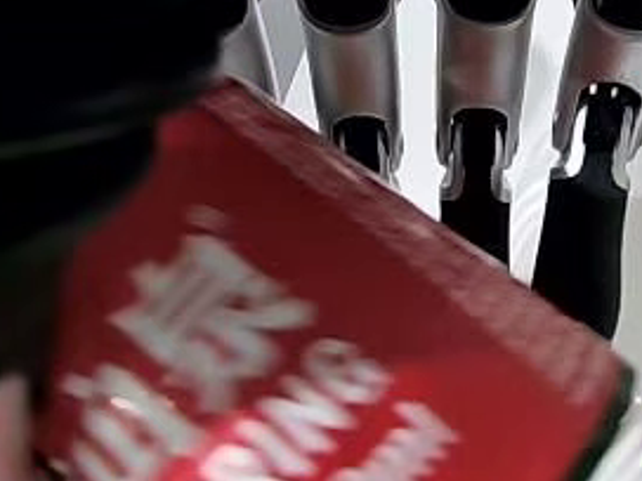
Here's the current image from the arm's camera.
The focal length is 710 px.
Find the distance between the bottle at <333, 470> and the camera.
66 millimeters.

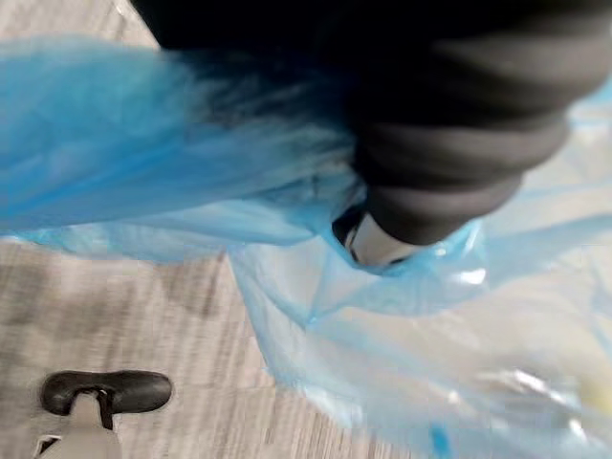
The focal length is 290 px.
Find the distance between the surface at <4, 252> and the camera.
430 millimeters.

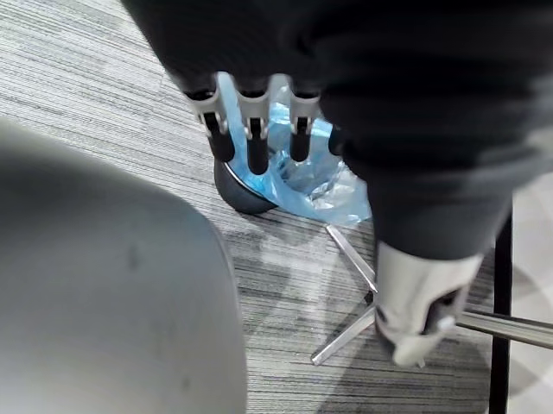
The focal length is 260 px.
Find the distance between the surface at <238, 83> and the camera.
111 millimeters.

